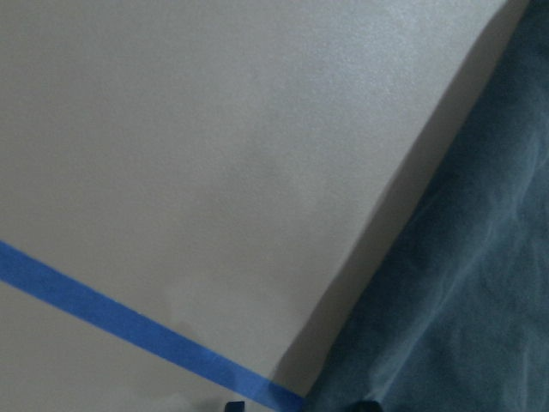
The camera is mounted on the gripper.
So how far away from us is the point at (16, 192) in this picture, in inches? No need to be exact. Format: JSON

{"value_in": 5}

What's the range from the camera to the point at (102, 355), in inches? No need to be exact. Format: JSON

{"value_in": 5}

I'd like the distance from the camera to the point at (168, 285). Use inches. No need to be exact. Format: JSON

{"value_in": 6}

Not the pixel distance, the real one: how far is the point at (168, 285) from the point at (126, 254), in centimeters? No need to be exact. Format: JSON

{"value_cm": 2}

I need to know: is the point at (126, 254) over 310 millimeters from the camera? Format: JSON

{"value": false}

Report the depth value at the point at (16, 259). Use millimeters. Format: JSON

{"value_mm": 120}

